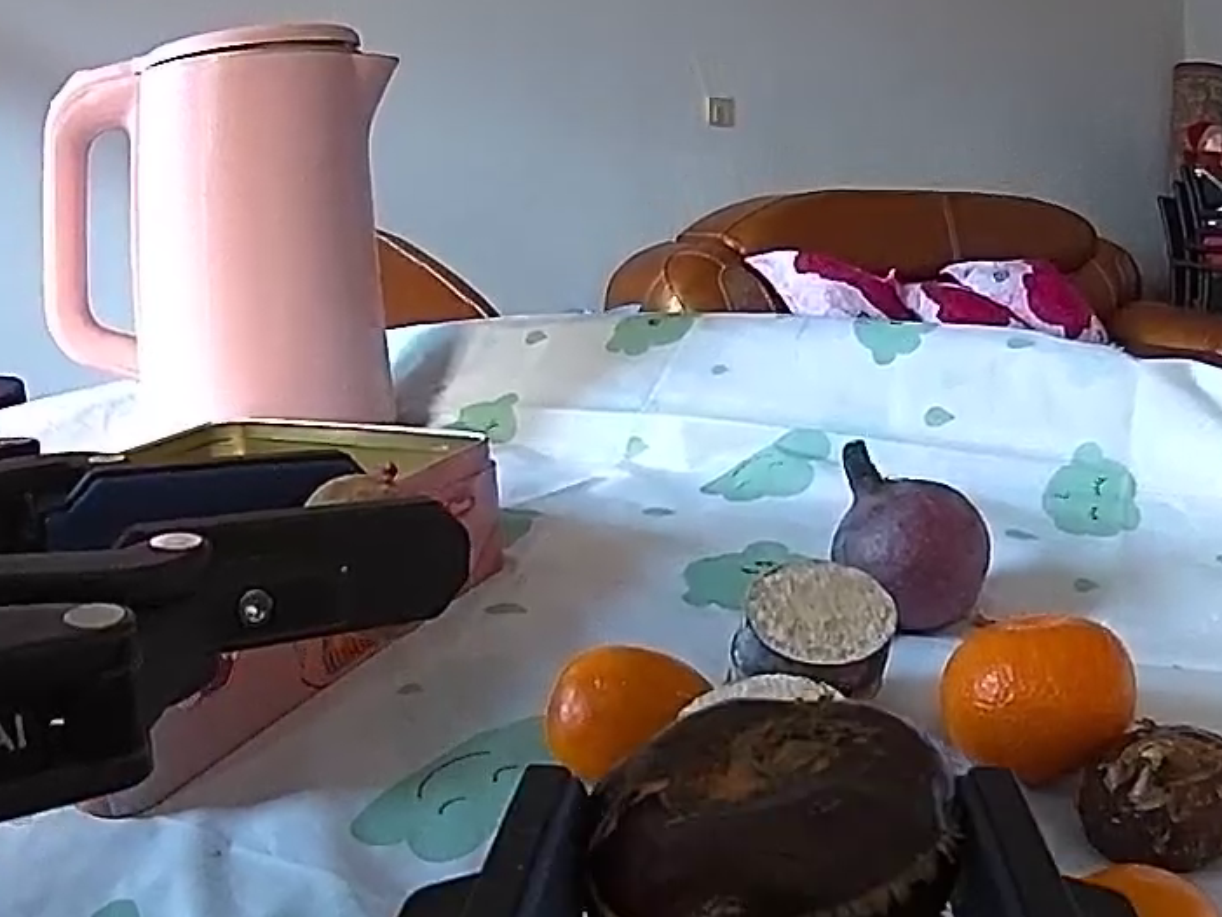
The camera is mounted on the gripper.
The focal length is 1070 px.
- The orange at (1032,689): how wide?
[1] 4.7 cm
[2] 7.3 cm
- 1
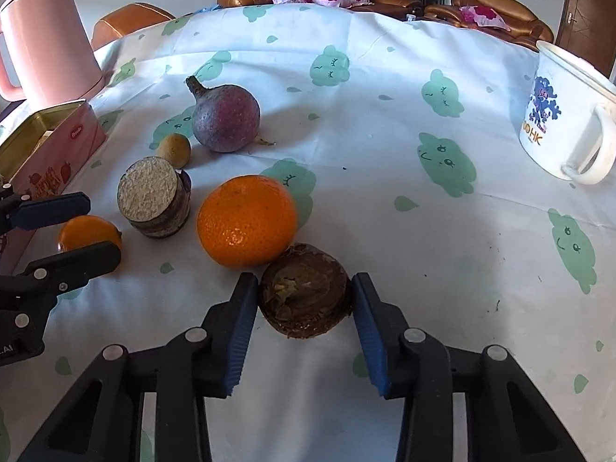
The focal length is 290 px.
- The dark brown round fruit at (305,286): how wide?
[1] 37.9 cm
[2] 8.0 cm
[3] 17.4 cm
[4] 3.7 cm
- 4
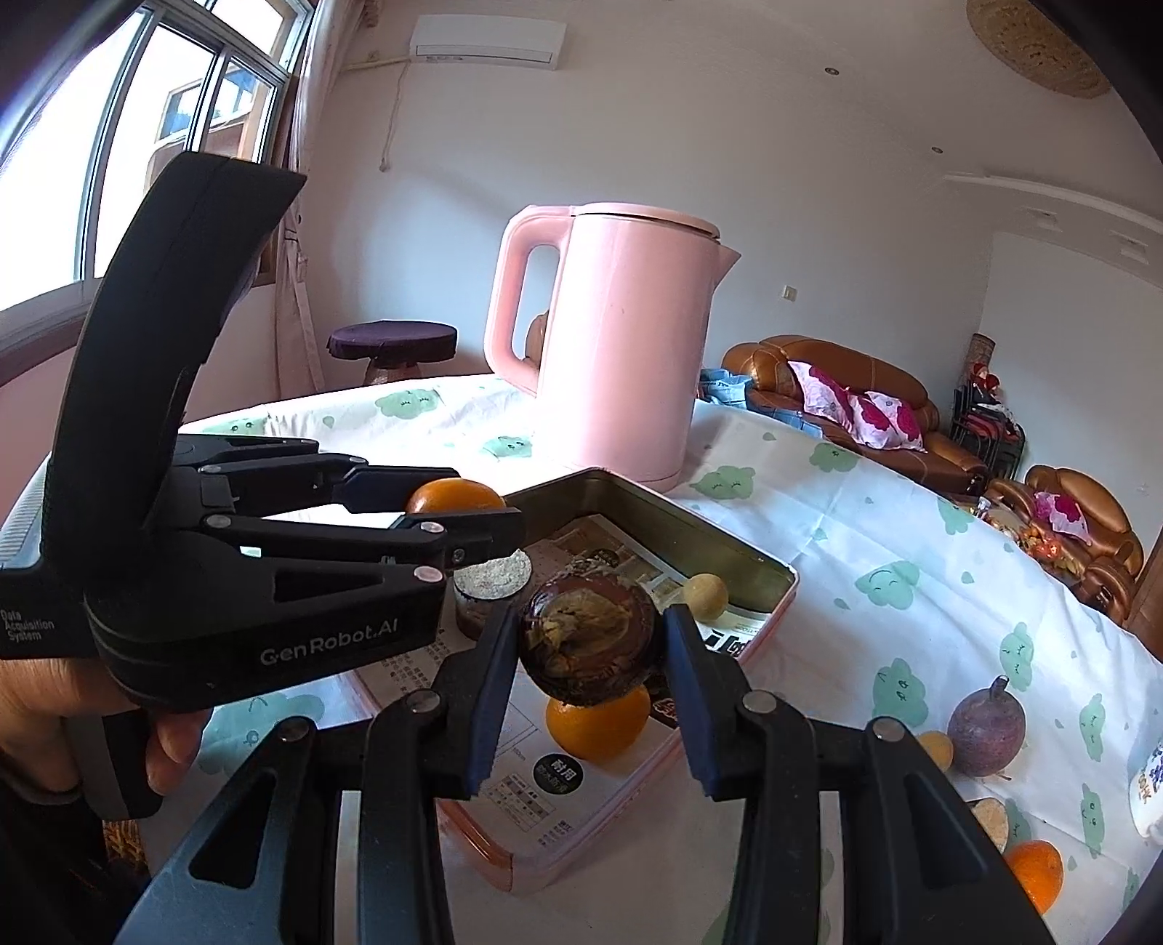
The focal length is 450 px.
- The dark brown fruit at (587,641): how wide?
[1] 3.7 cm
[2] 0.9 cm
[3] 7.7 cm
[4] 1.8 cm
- 1
